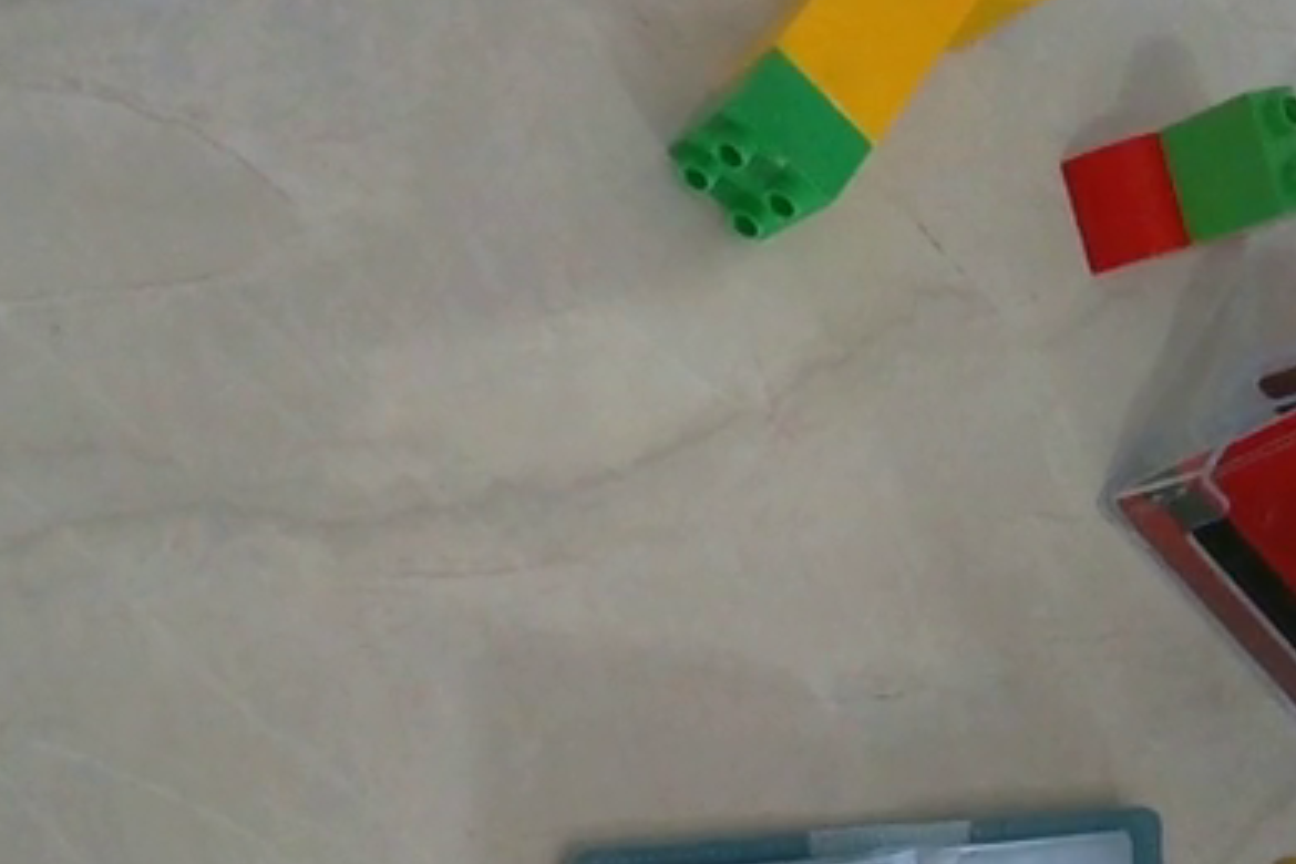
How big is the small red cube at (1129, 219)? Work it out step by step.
Real size ~ 3.2 cm
Edge pixels: (1109, 145), (1141, 260)
Apparent size = sqrt((1141 - 1109)**2 + (260 - 145)**2) = 119 px
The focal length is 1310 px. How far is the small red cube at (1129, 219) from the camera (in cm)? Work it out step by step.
Distance = focal length * real size / apparent size = 1310 * 3.2 / 119 = 35.2 cm
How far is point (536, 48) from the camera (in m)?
0.297
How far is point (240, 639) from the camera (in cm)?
25.4
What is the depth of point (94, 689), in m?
0.243
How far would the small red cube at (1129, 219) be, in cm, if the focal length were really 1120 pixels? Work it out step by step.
Distance = focal length * real size / apparent size = 1120 * 3.2 / 119 = 30.1 cm
